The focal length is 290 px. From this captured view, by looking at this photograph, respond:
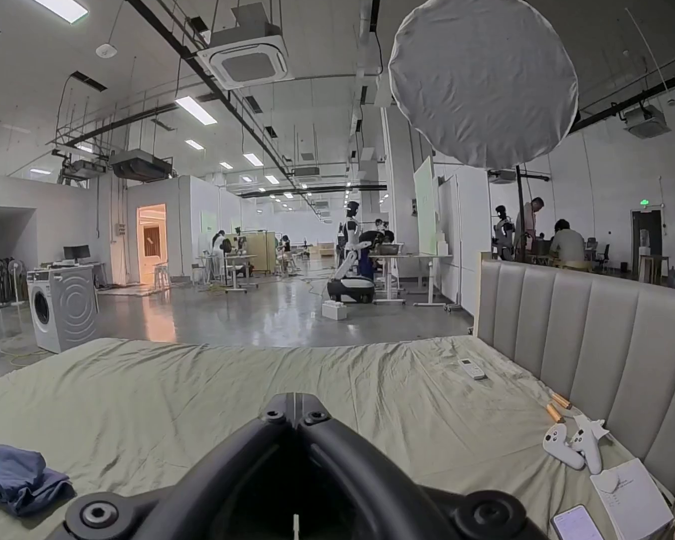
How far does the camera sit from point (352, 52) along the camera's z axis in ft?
16.666

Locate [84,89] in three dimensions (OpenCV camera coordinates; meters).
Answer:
(-5.823, -4.482, 3.977)

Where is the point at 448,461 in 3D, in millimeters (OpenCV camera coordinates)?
(246, 392, 485)

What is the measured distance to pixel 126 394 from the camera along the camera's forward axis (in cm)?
66.5

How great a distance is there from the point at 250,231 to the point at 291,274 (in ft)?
5.247

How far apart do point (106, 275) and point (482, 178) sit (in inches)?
329.08

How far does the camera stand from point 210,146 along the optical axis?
282.99 inches

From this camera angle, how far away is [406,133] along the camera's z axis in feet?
19.740

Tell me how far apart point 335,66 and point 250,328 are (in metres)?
6.046

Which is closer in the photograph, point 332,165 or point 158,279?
point 158,279

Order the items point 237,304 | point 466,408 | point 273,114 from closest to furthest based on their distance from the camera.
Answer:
point 466,408
point 237,304
point 273,114

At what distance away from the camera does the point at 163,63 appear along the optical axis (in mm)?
4240

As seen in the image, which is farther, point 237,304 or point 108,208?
point 108,208

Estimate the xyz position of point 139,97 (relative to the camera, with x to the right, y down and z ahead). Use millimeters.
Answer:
(-4770, -4441, 5075)

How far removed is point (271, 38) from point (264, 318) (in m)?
3.492

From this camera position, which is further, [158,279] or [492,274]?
[158,279]

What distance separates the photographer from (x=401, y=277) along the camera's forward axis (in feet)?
19.379

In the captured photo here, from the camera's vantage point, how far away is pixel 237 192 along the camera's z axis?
761.6cm

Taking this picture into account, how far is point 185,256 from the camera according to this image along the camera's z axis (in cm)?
673.5

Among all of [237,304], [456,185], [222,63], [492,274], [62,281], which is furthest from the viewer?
[237,304]

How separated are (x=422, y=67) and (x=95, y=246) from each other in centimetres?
840.4

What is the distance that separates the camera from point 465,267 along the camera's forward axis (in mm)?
3366

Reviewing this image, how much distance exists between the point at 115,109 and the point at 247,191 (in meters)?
4.537
